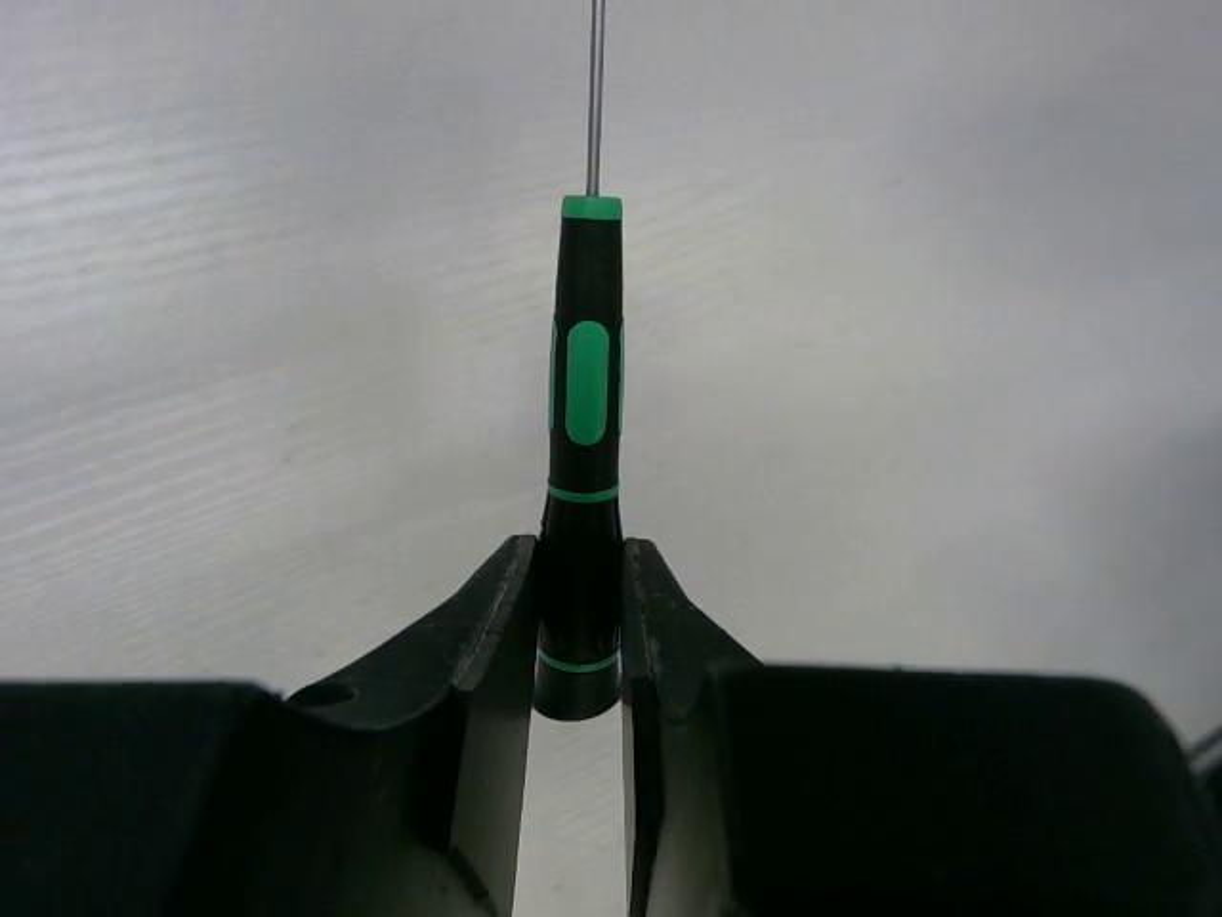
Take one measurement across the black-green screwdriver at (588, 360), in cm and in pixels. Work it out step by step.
Physical size ~ 1.2 cm
Edge pixels: (552, 359), (623, 361)
Size in pixels = sqrt((623 - 552)**2 + (361 - 359)**2) = 71 px
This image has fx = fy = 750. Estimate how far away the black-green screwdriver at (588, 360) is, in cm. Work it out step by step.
Distance from the camera = focal length * physical size / size in pixels = 750 * 1.2 / 71 = 12.7 cm
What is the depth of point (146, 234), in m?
0.170
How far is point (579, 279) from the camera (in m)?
0.120
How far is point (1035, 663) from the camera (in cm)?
30.5
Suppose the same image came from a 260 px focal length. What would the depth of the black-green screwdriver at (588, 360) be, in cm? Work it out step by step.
Distance from the camera = focal length * physical size / size in pixels = 260 * 1.2 / 71 = 4.4 cm
